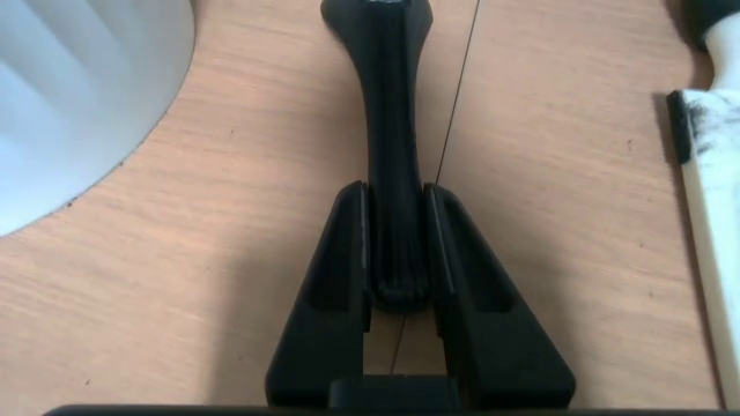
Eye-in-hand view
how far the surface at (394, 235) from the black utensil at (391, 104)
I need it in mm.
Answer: 48 millimeters
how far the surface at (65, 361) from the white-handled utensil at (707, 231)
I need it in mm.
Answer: 197 millimeters
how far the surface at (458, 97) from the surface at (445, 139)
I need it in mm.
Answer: 21 millimeters
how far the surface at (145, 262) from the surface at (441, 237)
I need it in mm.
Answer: 93 millimeters
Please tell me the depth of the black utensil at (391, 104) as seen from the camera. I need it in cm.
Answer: 13.4 centimeters
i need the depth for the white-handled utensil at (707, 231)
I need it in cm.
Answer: 11.6 centimeters
